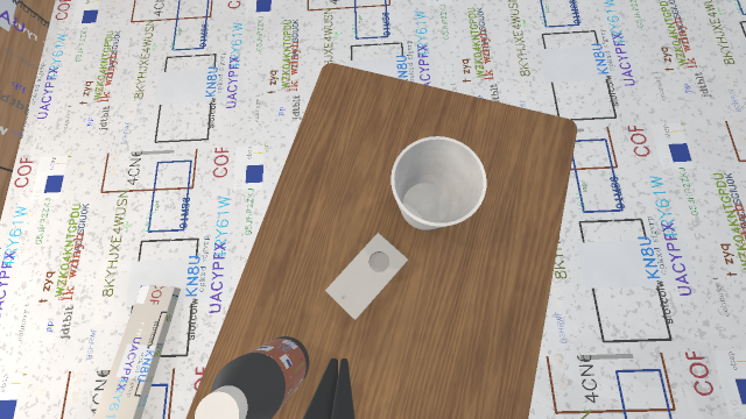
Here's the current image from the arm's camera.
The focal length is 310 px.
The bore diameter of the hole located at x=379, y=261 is 22mm.
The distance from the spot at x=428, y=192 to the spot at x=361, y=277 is 130mm.
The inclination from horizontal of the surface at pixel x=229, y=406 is 1°.
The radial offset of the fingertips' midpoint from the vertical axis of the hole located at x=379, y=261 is 55mm.
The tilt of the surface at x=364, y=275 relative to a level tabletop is 1°.
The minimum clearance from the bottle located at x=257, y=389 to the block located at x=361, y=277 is 62mm.
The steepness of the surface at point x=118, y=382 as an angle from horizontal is 11°.
